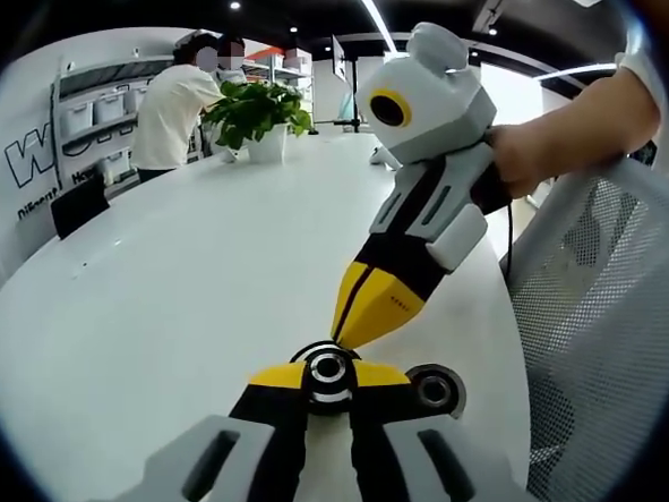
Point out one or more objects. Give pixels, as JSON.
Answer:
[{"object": "standing person", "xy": [171, 113]}, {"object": "mesh chair", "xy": [614, 316]}, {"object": "rubber ring", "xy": [318, 350]}]

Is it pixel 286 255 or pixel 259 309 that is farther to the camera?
pixel 286 255

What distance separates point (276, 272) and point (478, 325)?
19.2 cm

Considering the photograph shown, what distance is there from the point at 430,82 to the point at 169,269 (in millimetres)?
307

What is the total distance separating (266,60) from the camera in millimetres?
2846

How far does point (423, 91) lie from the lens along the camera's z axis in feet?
0.322

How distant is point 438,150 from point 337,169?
516 millimetres

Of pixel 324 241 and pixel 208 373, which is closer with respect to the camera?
pixel 208 373

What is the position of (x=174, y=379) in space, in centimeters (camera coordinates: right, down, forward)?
(-11.4, 9.0, 12.4)

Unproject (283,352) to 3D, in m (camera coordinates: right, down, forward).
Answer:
(-0.036, 0.071, 0.153)

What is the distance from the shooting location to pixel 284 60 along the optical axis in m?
3.523

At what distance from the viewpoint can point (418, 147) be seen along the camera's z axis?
0.439ft

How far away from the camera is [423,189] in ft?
0.443

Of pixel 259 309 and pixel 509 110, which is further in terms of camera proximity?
pixel 509 110

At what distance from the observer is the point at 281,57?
10.059 feet

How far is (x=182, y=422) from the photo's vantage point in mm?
98

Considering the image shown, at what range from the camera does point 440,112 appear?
0.100 metres

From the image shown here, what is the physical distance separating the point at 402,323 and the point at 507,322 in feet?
0.418
